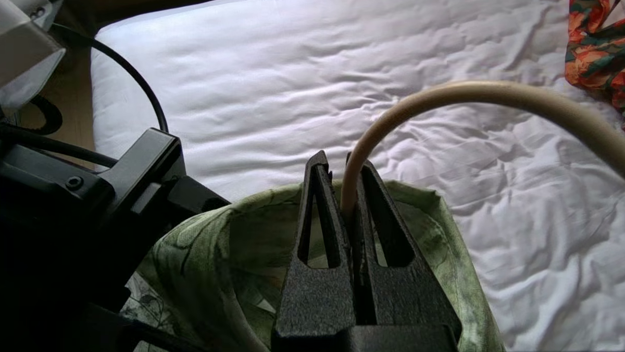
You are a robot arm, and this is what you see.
[request] For this photo, is the bed seen at (x=293, y=71) or point (x=85, y=17) closer to the camera?
[reply] bed seen at (x=293, y=71)
[request] From this vantage point, how far off is point (x=204, y=132) in cm? Number only.
[reply] 58.0
[request] If you measured straight from point (x=338, y=79) to the bed seen at (x=293, y=71) with a ruler, what would you get in cm? Number only.
[reply] 8.8
